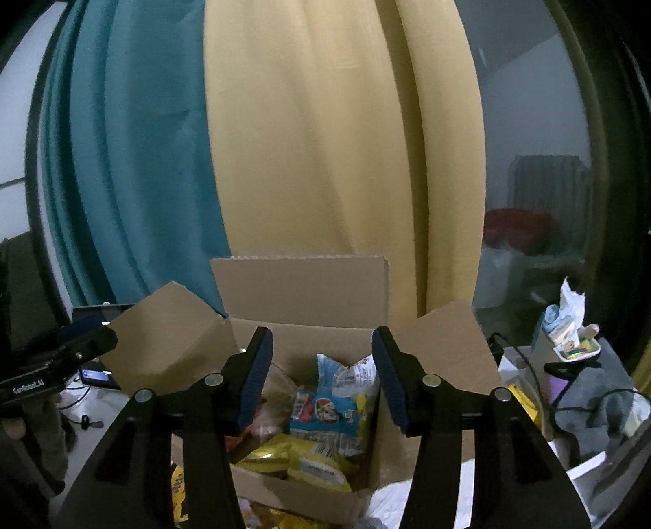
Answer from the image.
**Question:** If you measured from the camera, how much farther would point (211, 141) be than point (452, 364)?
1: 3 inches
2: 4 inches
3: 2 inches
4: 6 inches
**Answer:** 2

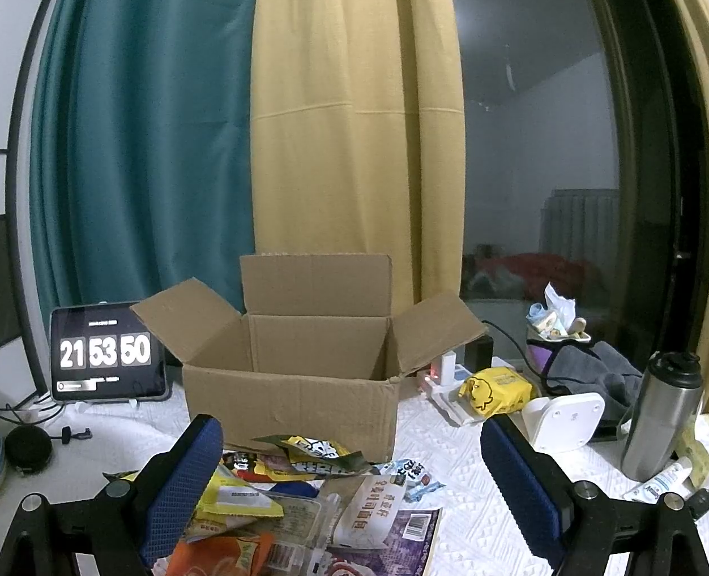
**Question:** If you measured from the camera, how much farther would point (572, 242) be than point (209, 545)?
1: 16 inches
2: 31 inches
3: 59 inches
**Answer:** 2

